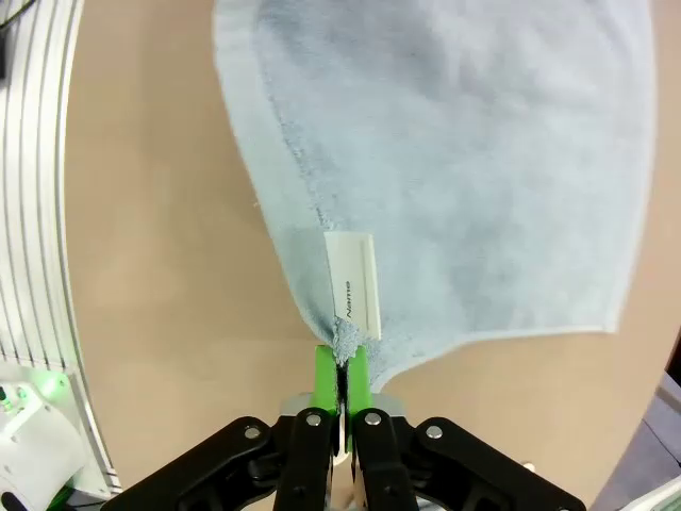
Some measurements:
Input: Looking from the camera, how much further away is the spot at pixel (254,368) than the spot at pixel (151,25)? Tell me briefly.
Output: 7.5 centimetres behind.
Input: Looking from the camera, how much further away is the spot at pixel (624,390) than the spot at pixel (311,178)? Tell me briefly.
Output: 11.2 centimetres behind.
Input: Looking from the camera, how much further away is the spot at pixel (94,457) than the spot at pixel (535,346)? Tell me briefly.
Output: 14.4 centimetres behind.
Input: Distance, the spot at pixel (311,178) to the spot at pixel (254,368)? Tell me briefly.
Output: About 14.2 centimetres, straight-line.
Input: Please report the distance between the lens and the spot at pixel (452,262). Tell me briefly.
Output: Its depth is about 25.0 centimetres.
